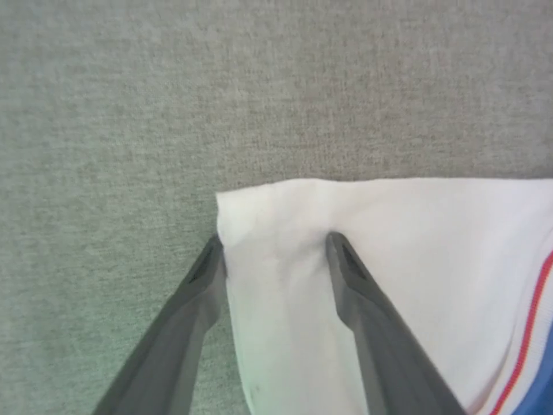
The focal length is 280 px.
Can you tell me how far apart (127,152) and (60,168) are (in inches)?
0.87

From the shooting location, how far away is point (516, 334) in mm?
110

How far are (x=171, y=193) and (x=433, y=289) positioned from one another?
0.335 ft

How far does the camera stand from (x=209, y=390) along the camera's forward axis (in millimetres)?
104

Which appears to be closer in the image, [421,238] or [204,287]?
[204,287]

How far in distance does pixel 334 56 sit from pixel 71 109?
0.303 feet

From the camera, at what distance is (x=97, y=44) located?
95 mm

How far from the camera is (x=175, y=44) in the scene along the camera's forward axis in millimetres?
97

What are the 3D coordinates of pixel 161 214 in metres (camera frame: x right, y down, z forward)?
(-0.039, 0.002, 0.098)

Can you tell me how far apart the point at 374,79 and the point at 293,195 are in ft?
0.174

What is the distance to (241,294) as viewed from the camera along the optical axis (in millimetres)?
102

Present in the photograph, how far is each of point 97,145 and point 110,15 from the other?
45 mm

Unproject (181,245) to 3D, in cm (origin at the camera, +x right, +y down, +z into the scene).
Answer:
(-3.2, 1.3, 9.9)

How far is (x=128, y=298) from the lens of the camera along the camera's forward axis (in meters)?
0.099

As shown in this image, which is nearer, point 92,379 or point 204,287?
point 204,287

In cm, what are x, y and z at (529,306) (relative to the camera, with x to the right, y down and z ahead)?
(10.3, 4.0, 10.9)

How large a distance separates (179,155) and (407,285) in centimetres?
9.5

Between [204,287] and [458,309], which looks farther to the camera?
[458,309]

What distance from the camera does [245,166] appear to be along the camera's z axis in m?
0.100

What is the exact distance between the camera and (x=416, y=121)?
0.345 ft

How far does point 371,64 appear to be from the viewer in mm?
103
